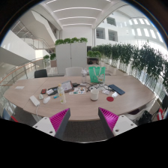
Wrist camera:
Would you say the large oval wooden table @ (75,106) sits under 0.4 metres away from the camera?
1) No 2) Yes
1)
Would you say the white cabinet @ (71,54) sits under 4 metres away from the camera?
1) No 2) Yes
2)
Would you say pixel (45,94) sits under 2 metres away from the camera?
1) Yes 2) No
1)
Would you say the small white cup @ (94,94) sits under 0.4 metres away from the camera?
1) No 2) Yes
1)
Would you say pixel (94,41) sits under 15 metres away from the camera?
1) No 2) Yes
2)
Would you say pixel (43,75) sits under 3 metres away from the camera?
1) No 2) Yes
2)
